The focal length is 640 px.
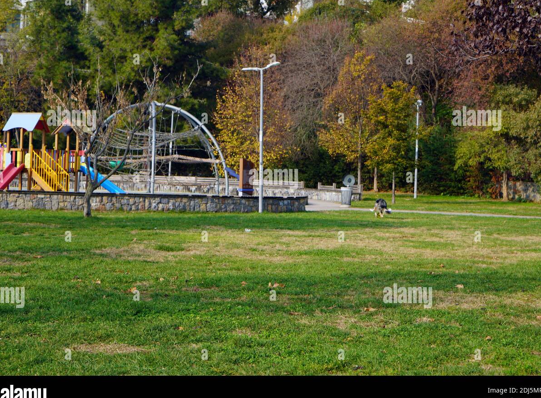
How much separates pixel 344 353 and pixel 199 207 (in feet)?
63.0

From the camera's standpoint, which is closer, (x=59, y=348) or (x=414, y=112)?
(x=59, y=348)

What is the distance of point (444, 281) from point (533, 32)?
4.10 metres

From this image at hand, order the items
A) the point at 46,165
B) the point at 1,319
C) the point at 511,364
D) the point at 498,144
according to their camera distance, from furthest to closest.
the point at 498,144 → the point at 46,165 → the point at 1,319 → the point at 511,364

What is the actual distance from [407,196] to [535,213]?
14.8 metres

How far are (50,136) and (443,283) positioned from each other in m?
44.7

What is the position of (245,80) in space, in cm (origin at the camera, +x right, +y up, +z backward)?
(-192, 913, -4901)

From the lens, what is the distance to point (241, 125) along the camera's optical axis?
150ft

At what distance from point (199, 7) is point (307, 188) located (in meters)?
18.4

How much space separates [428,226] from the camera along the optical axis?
21241 mm

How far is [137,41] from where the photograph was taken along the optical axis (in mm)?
49772

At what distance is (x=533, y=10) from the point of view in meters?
10.2

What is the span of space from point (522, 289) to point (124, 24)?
4605 centimetres

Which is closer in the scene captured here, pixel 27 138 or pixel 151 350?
pixel 151 350

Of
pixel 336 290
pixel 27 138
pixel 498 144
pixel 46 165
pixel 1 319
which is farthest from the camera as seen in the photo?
pixel 27 138

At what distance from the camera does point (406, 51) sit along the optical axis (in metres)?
47.7

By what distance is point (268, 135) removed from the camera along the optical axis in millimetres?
44940

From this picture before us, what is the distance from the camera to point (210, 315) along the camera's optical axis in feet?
25.1

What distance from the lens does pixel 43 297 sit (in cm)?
826

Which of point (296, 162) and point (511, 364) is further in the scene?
point (296, 162)

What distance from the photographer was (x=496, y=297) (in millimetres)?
9141

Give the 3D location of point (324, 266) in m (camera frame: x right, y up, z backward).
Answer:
(0.98, -1.24, -11.60)

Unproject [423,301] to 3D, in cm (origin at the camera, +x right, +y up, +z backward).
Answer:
(210, -141, -872)
